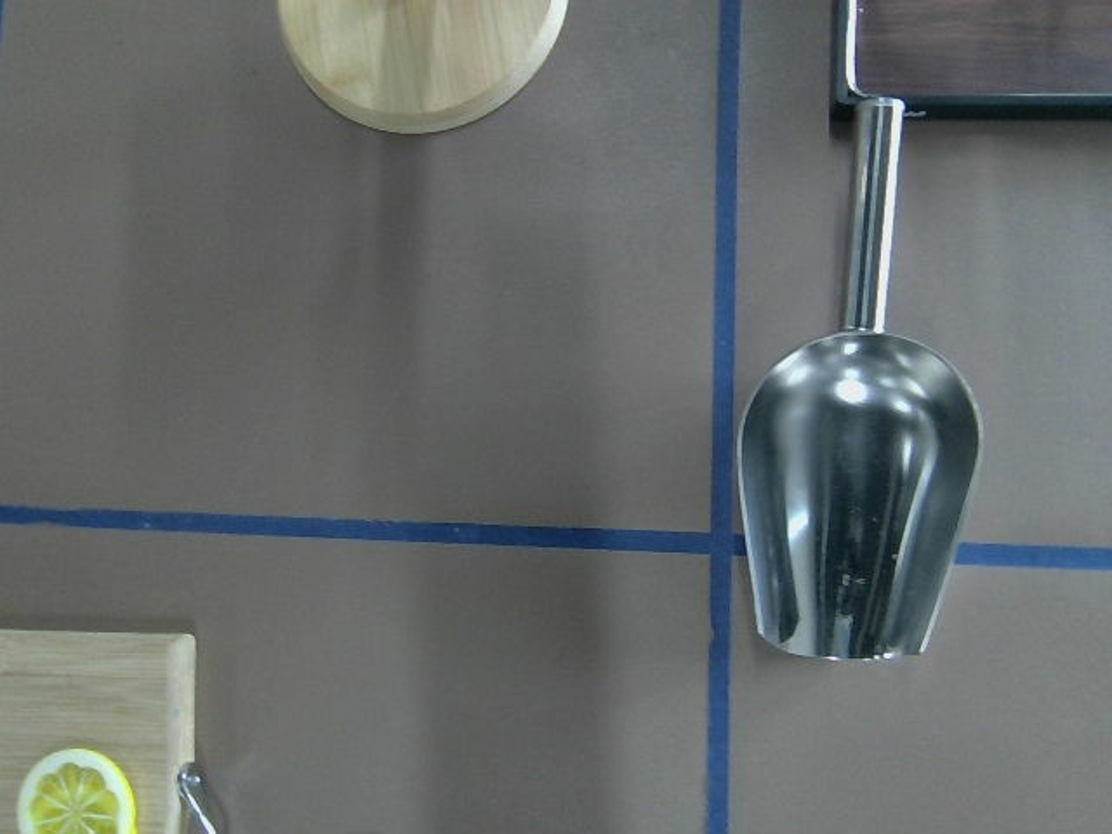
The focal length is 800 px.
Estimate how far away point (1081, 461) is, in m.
0.364
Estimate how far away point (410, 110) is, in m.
0.401
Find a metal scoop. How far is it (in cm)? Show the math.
Location: (859, 443)
Opposite edges: (782, 361), (977, 409)
Size in pixels = √((977 - 782)² + (409 - 361)²) = 201 px
Real size ≈ 8.0 cm
Distance = focal length × real size / size in pixels = 800 × 8.0 / 201 = 31.8 cm
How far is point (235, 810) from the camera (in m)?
0.398
